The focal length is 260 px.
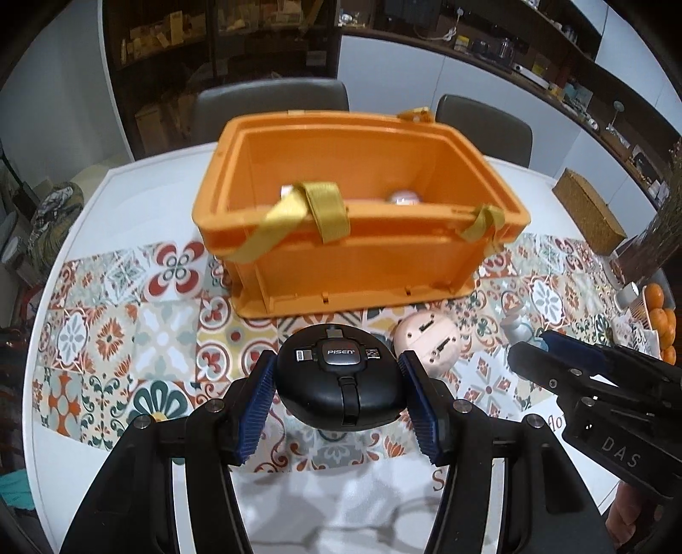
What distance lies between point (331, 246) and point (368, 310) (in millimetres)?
126

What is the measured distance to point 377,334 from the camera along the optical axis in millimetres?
278

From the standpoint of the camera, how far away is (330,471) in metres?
0.201

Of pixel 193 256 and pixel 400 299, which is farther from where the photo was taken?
pixel 193 256

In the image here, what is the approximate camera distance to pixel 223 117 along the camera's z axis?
0.461 meters

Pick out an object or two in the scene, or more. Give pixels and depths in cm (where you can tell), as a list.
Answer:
- black oval charger puck (341, 384): 9.7 cm
- bench (107, 205)
- woven box (590, 213)
- round peach-coloured gadget (426, 345): 24.0 cm
- patterned tile runner (107, 337)
- orange crate (362, 260): 22.4 cm

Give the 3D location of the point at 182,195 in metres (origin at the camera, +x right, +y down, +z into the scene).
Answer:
(-0.267, -0.162, 0.372)

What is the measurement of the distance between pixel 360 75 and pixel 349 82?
4.6 cm

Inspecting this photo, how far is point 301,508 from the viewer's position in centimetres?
17.8

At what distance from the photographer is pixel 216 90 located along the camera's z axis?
0.419m

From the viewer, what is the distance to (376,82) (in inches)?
27.21

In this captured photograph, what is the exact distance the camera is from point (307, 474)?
198 mm

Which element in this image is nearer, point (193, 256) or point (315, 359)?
point (315, 359)

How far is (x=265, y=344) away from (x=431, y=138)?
1.063ft

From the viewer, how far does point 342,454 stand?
21.1cm

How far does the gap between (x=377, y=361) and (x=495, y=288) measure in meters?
0.307

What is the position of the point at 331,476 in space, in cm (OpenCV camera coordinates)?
(-0.6, 17.2, 19.8)

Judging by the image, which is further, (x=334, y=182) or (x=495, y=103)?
(x=495, y=103)
